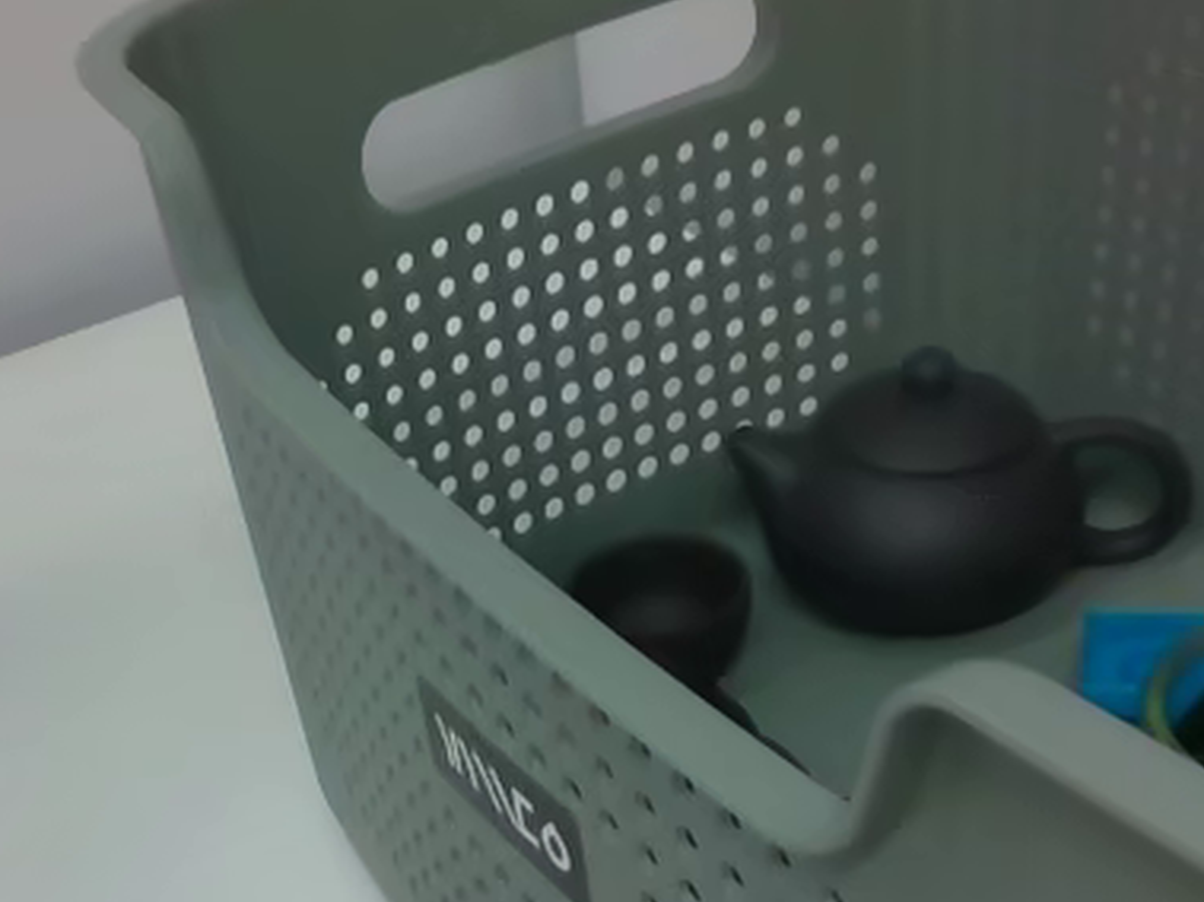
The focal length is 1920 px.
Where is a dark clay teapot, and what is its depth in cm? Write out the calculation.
Location: (922, 512)
Endpoints: (778, 567), (1112, 419)
Apparent span = √((1112 − 778)² + (567 − 419)²) = 365 px
Real span ≈ 9.4 cm
Depth = focal length × real span ÷ apparent span = 1920 × 9.4 ÷ 365 = 49.4 cm
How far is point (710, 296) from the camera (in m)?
0.51
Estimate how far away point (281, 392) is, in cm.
34.2
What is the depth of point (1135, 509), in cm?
52.3
